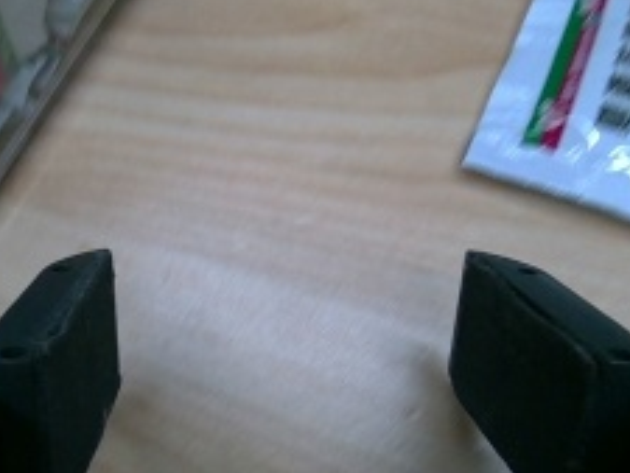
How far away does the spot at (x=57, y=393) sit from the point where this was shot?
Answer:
6.4 centimeters from the camera.
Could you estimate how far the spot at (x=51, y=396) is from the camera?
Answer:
It's about 6.3 centimeters away.
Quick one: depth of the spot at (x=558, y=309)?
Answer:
Approximately 7.9 centimeters.
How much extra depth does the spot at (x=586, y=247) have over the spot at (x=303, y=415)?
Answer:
By about 2.3 centimeters.
